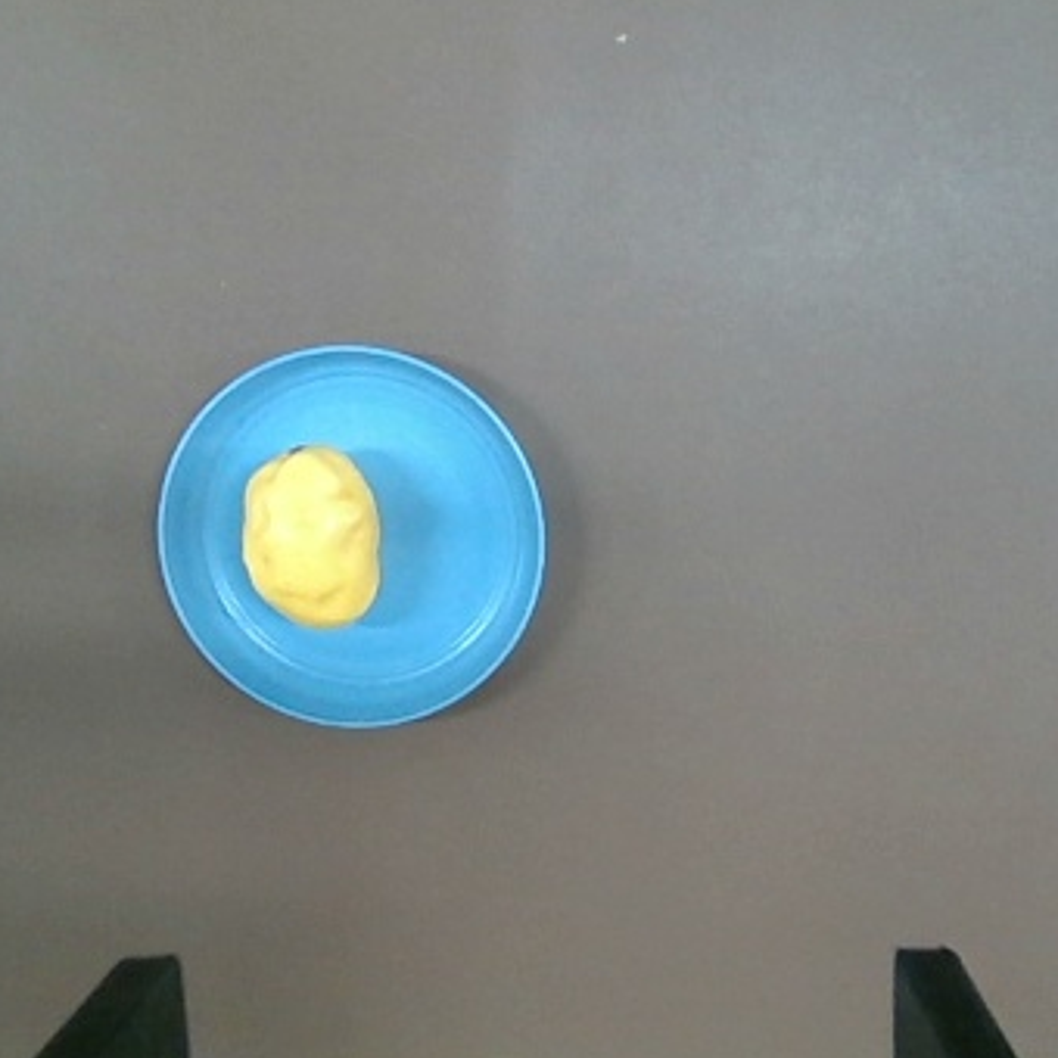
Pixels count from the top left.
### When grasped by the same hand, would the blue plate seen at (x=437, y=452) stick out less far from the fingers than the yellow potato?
No.

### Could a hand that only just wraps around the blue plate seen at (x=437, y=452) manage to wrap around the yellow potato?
Yes.

